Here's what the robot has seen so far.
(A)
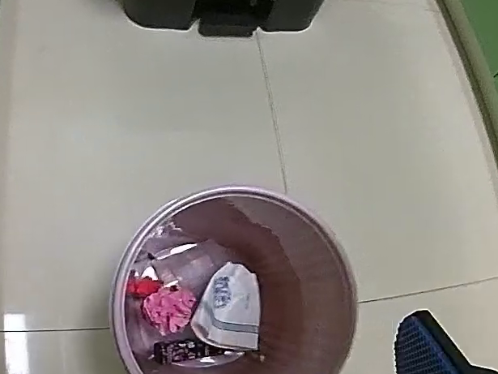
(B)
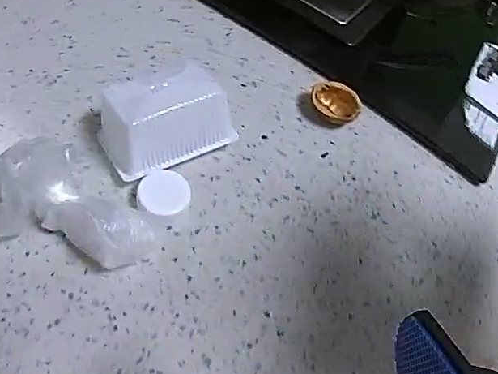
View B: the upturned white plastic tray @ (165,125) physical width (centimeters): 5.5
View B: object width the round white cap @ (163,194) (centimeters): 3.3
